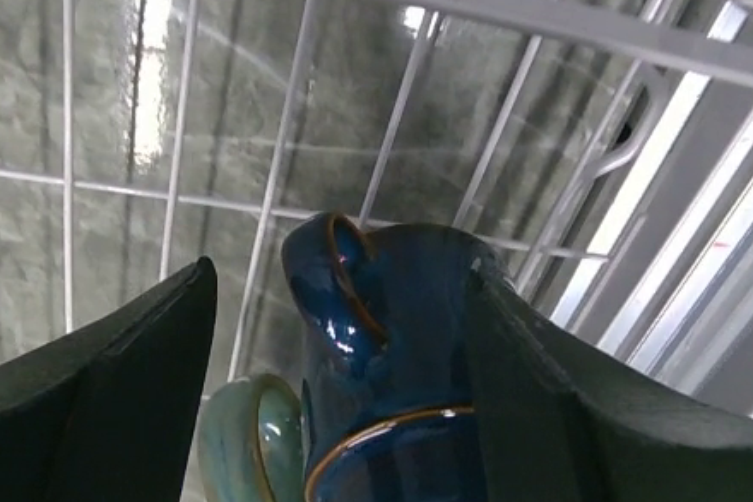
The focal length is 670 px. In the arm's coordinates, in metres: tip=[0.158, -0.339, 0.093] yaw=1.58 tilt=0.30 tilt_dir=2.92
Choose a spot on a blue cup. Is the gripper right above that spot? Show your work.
Blue cup: at (392, 470)
Spot straight below the gripper: (338, 279)
Error right in the picture ≈ 0.010 m
Error up in the picture ≈ -0.024 m
Picture right, in the arm's axes = (cos(yaw), sin(yaw)) = (cos(1.58), sin(1.58)) = (-0.009, 1.000)
Picture up, in the arm's axes = (-sin(yaw), cos(yaw)) = (-1.000, -0.009)
Move = error right * picture right + error up * picture up = 0.010 * (-0.009, 1.000) + (-0.024) * (-1.000, -0.009) = (0.024, 0.010) m
Target = tip + move = (0.158, -0.339) + (0.024, 0.010) = (0.182, -0.329) m
Distance to move = sqrt(0.024^2 + 0.010^2) = 0.026 m
Lined up (within 0.02 m)? 0.026 >= 0.02, so no
